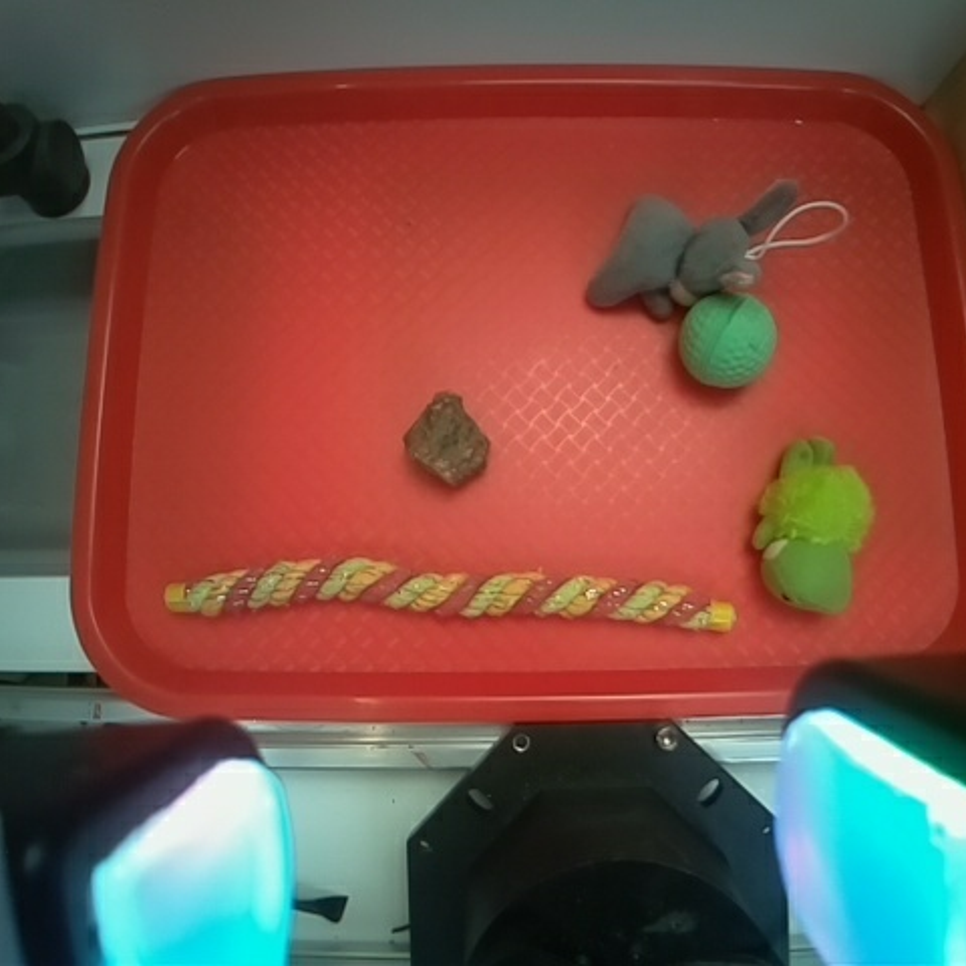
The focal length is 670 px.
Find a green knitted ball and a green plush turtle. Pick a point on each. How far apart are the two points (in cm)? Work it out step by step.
Green knitted ball: at (727, 339), depth ≈ 27.9 cm
Green plush turtle: at (814, 528), depth ≈ 27.1 cm
Gap across the image ≈ 8.6 cm
Depth gap = 27.9 − 27.1 = 0.8 cm
Straight-line distance = √(gap across the image² + depth gap²) = √(8.6² + 0.8²) = 8.6 cm
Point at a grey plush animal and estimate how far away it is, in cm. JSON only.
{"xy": [683, 250], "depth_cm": 29.0}
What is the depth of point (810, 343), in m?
0.307
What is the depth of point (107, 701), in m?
0.289
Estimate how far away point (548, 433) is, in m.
0.300
